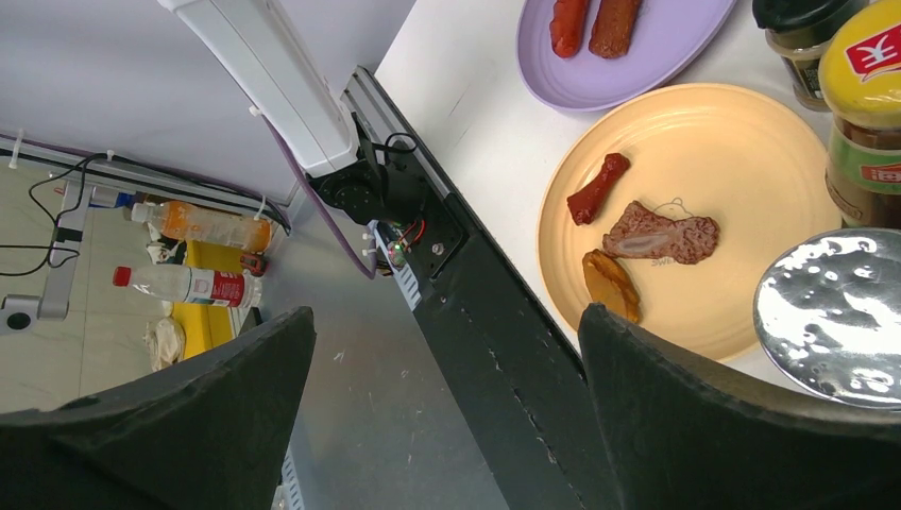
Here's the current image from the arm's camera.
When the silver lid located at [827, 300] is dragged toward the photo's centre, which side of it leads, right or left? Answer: left
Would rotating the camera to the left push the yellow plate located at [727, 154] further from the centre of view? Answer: yes
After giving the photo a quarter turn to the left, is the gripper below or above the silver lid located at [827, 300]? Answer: below
